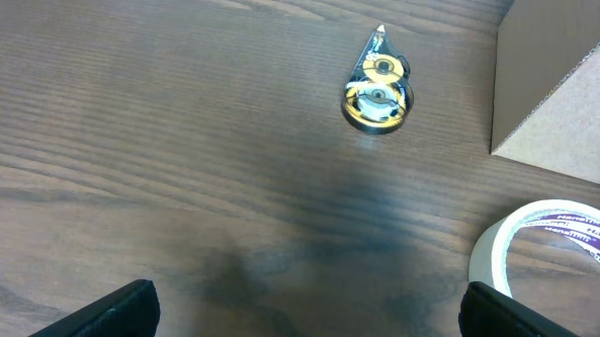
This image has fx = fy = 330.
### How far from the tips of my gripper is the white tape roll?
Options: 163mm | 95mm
163mm

